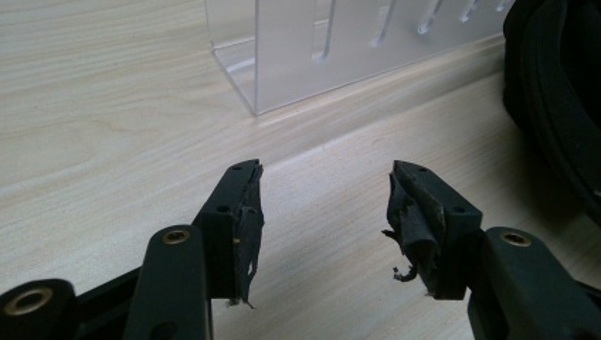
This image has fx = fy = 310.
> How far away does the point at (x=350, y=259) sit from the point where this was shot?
14.2 cm
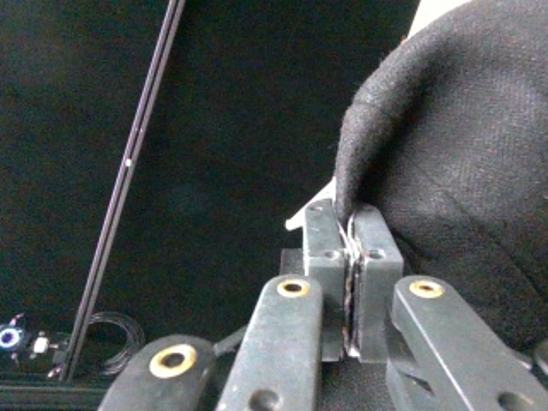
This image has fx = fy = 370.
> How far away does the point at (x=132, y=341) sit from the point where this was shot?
136.5 cm
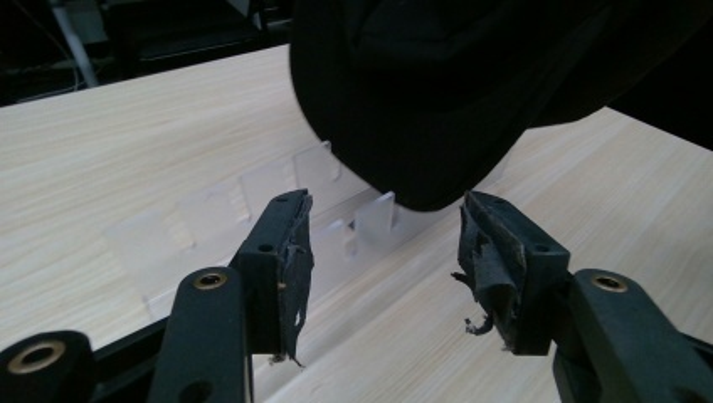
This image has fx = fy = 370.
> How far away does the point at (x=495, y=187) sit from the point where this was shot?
34.7 cm
